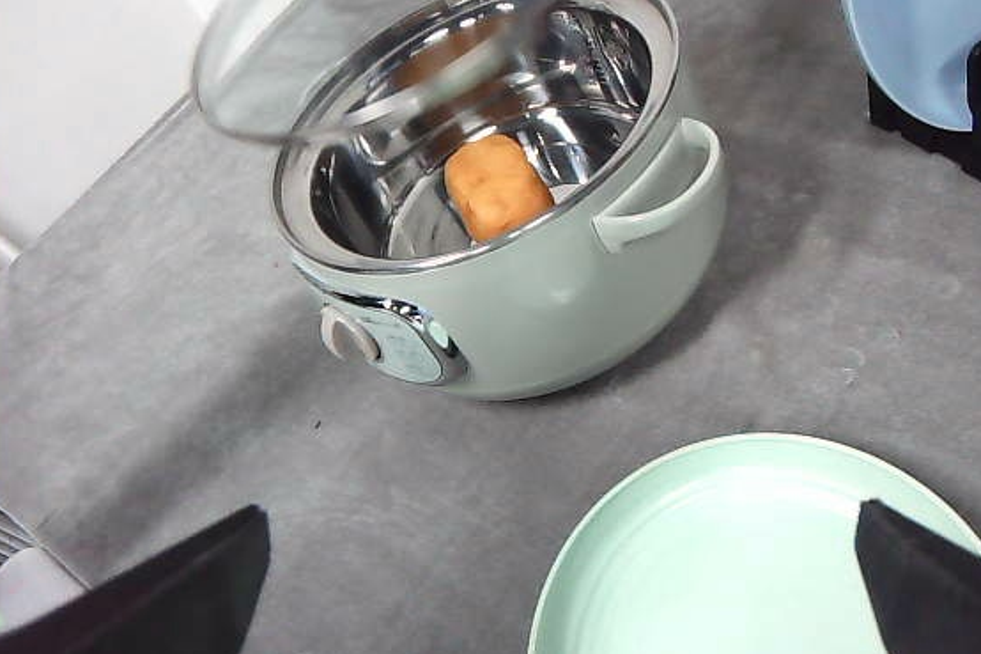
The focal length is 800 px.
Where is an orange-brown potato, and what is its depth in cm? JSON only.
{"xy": [498, 192], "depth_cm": 44.2}
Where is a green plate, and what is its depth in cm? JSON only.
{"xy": [707, 631], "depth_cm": 35.7}
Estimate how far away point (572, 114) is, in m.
0.52
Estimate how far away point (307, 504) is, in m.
0.48
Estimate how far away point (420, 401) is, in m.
0.50
